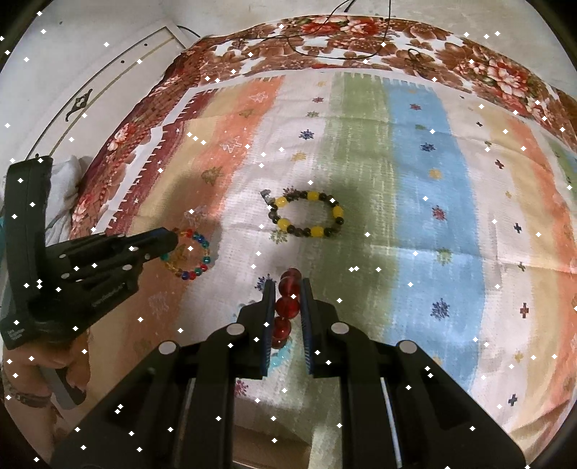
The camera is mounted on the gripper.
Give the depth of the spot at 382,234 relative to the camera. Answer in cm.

About 23.0 centimeters.

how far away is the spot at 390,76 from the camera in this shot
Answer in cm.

About 36.8 centimeters.

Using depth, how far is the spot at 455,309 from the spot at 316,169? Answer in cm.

About 24.3 centimeters.

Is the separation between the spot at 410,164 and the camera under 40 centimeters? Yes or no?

Yes.

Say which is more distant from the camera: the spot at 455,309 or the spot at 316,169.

The spot at 316,169.

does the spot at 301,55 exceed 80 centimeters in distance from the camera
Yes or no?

No.

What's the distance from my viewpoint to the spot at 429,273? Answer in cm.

About 19.9 centimeters.

